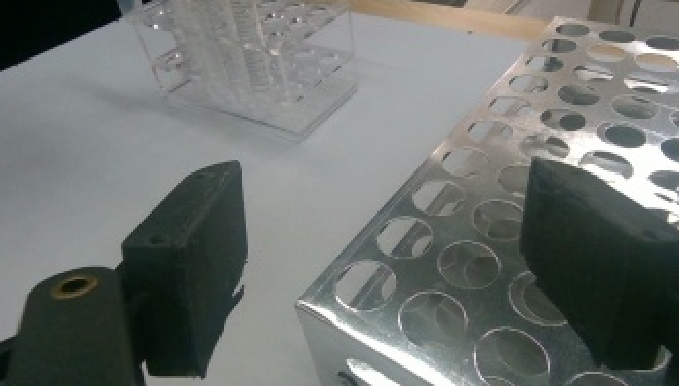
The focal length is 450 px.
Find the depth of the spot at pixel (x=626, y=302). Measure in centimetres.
About 7.1 cm.
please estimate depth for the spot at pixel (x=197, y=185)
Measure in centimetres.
Approximately 9.2 cm.
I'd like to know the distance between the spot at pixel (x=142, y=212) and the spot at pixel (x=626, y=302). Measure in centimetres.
Around 27.8 cm.
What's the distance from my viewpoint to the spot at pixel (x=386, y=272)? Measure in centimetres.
14.3 cm or so.
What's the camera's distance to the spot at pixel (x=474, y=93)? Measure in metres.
I'd estimate 0.349 m.
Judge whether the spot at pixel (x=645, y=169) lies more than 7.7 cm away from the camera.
yes
